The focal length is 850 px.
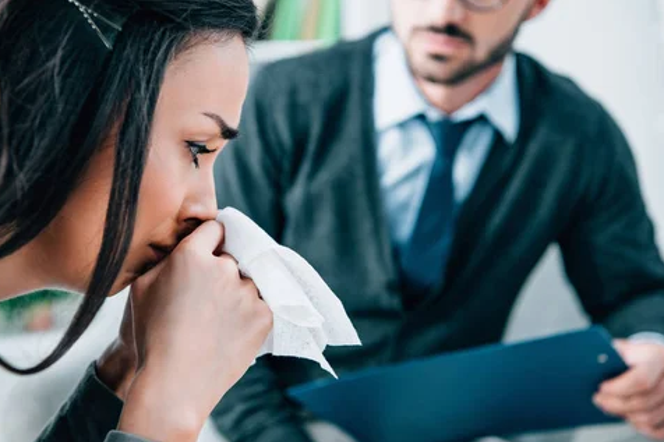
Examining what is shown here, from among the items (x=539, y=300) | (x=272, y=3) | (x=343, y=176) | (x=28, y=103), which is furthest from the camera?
(x=272, y=3)

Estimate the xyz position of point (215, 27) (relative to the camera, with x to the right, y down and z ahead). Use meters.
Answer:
(-0.09, -0.15, 0.64)

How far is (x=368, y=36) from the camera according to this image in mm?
1359

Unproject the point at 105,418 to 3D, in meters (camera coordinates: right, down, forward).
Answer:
(-0.20, 0.17, 0.73)

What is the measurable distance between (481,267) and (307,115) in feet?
1.13

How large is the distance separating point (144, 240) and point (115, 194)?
10 cm

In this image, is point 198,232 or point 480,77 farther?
point 480,77

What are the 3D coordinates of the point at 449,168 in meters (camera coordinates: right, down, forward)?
(0.17, -0.08, 1.26)

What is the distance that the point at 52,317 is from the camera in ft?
4.79

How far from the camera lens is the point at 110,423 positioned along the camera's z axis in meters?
0.73

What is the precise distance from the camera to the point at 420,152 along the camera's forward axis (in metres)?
1.29

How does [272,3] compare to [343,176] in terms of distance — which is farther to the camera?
[272,3]

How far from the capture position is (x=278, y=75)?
1.30m

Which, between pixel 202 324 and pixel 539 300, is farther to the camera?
pixel 539 300

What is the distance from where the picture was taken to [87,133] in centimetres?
56

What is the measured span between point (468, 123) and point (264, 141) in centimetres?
31

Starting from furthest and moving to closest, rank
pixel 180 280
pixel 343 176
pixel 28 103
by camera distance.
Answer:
pixel 343 176 > pixel 180 280 > pixel 28 103

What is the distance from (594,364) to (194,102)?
61 cm

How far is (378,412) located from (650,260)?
55cm

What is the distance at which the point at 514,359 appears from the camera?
942 mm

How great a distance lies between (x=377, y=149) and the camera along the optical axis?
1256 mm

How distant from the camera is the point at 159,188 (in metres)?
0.62

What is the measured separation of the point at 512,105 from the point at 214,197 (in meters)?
0.75
